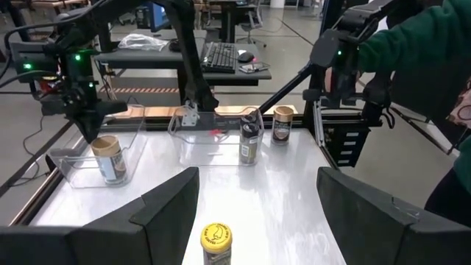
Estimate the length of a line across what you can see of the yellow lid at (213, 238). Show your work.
Real span ≈ 4.8 cm
Endpoints: (201, 238), (232, 238)
Span in pixels = 232 − 201 = 31 px
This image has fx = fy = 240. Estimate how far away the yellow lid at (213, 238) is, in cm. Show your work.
Distance = focal length × real span / span in pixels = 240 × 4.8 / 31 = 37.2 cm
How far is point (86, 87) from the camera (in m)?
0.494
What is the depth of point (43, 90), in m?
0.462
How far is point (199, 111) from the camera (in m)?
0.786
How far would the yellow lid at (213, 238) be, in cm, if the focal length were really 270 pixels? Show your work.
Distance = focal length × real span / span in pixels = 270 × 4.8 / 31 = 41.8 cm
